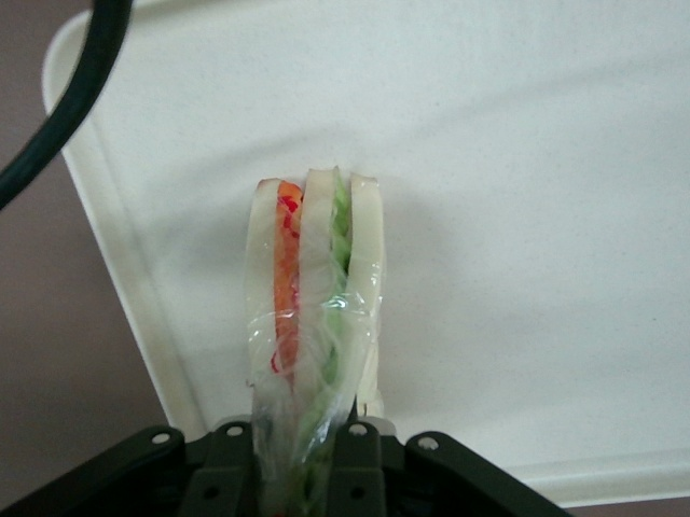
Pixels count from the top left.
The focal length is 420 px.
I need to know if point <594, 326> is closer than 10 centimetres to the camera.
no
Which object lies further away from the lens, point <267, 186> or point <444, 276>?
point <444, 276>
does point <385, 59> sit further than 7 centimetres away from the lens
yes
